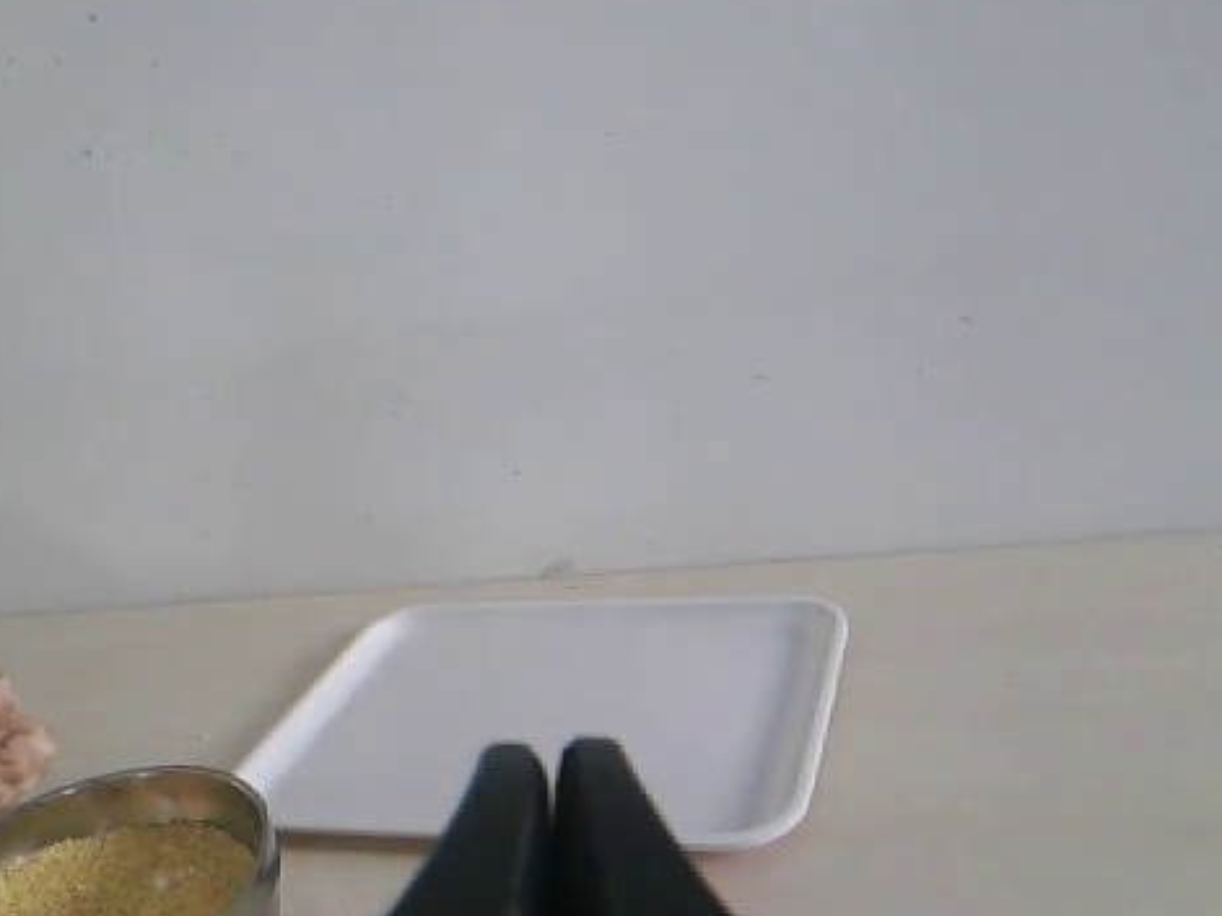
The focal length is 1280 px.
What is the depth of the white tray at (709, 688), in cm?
59.5
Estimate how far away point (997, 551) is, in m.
0.669
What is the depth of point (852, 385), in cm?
65.0
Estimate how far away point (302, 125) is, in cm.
64.2
